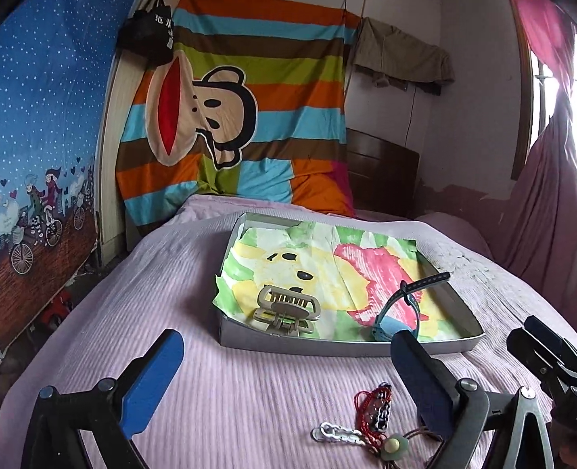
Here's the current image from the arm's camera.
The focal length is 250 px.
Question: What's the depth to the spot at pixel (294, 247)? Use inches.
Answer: ~15.6 inches.

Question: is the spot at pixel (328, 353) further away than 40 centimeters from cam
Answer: No.

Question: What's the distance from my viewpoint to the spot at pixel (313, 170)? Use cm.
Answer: ~136.6 centimeters.

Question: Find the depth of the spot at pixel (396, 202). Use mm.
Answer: ~1723 millimeters.

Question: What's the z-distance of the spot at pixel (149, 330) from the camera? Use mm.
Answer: ~169 millimeters.

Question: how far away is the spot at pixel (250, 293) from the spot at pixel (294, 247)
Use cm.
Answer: ~14.5 centimeters.

